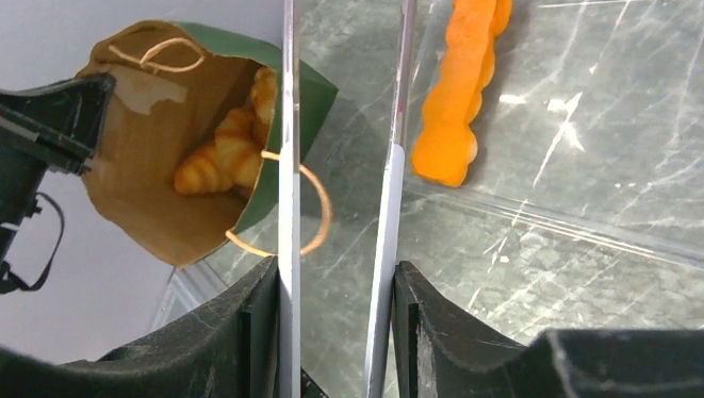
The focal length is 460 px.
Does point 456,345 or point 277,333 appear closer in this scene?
point 456,345

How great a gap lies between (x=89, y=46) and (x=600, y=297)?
67.9cm

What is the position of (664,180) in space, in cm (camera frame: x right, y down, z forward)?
(26.1, -1.6, 38.0)

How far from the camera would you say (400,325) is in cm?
10.2

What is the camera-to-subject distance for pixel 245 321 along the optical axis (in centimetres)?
9.7

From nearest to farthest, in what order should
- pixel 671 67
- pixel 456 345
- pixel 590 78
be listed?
pixel 456 345 → pixel 671 67 → pixel 590 78

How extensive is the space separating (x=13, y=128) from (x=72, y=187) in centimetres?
37.9

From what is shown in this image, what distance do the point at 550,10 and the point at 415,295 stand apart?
18.63 inches

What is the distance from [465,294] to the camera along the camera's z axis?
1.553 feet

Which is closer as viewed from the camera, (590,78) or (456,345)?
(456,345)

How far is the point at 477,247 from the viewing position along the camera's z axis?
47.6 centimetres

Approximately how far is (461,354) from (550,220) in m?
0.404

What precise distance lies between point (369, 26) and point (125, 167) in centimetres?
37.7

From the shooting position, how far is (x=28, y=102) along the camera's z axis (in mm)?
364

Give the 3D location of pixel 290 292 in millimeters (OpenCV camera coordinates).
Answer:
(-17, 26, 127)

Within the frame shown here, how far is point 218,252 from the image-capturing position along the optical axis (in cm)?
77.3

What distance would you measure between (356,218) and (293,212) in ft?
1.507

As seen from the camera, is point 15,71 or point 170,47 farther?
point 15,71

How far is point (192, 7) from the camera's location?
2.274 feet

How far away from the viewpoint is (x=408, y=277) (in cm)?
11.9

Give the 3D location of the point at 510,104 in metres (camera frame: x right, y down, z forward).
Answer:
(0.167, -0.099, 0.486)

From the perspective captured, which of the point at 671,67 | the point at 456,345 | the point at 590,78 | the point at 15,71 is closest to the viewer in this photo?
the point at 456,345

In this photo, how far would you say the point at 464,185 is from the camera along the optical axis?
0.501m
